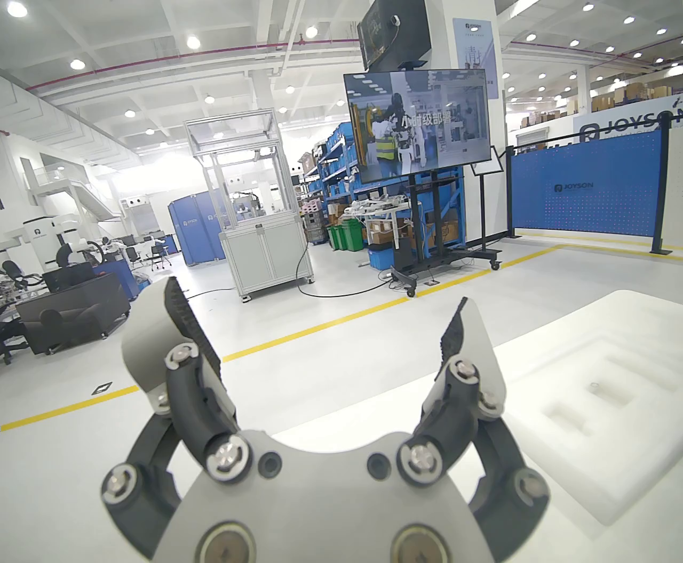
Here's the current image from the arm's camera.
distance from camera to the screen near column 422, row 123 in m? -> roughly 2.14 metres
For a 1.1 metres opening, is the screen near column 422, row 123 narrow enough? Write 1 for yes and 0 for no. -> 1
